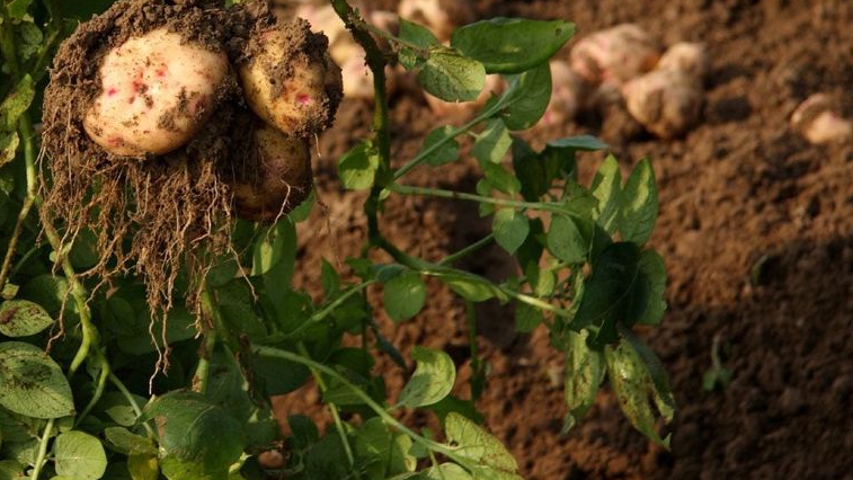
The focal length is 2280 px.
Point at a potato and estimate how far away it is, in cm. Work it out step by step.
Position in the image: (153, 95)
Edges: (94, 141), (220, 51)
Size in pixels = sqrt((220 - 94)^2 + (141 - 51)^2) = 155 px
Physical size ≈ 7.0 cm
Depth = focal length * physical size / size in pixels = 2280 * 7.0 / 155 = 103.0 cm
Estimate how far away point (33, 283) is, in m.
1.156
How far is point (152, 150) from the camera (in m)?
1.041
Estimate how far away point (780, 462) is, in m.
1.450
